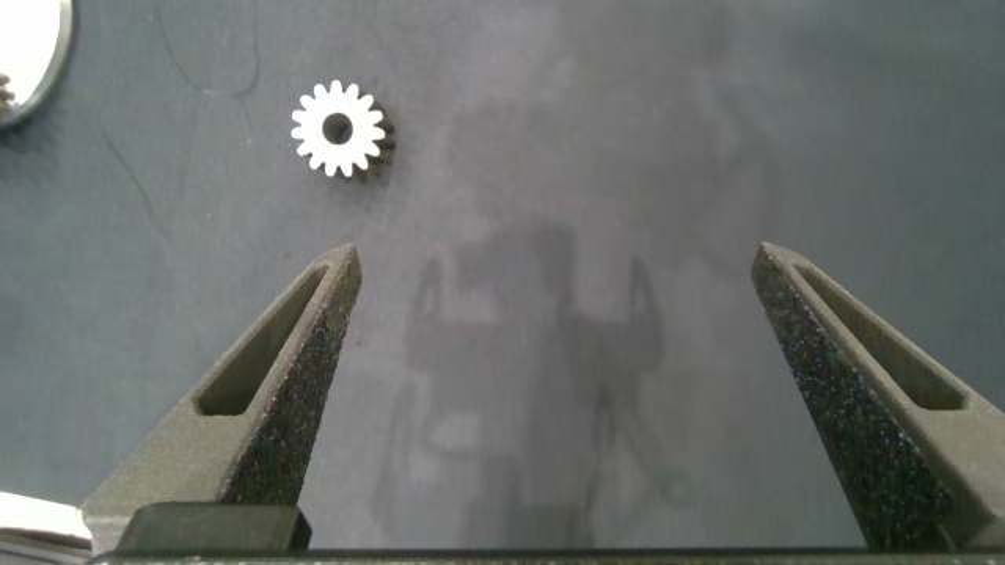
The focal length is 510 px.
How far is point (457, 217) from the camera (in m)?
0.260
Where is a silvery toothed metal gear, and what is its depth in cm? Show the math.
Location: (343, 131)
Opposite edges: (314, 86), (363, 172)
Size in the image = √((363 − 314)² + (172 − 86)²) = 99 px
Physical size ≈ 4.3 cm
Distance from the camera = focal length × physical size ÷ size in the image = 510 × 4.3 ÷ 99 = 22.2 cm
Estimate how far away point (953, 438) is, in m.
0.072
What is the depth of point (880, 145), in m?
0.254
